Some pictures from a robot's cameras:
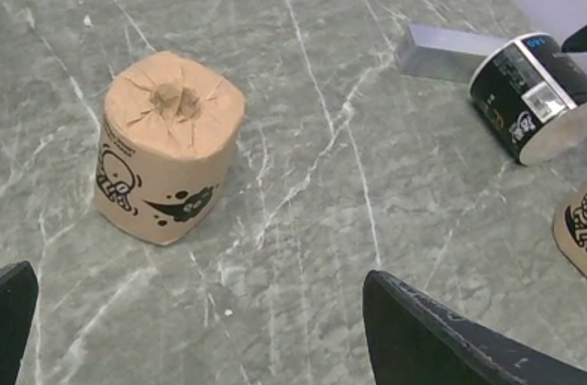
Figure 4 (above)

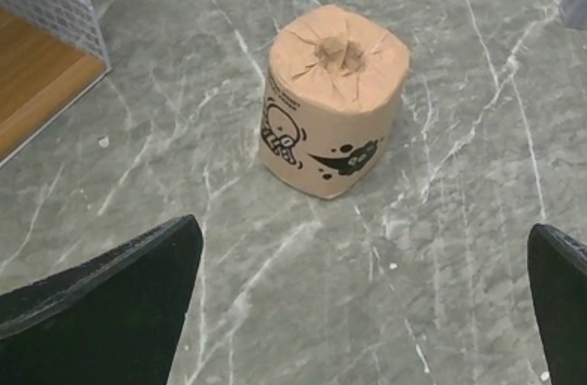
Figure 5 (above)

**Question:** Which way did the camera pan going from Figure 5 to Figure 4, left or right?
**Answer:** right

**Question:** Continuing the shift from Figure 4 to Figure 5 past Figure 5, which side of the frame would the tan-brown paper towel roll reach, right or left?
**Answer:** right

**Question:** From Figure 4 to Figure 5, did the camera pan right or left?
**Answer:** left

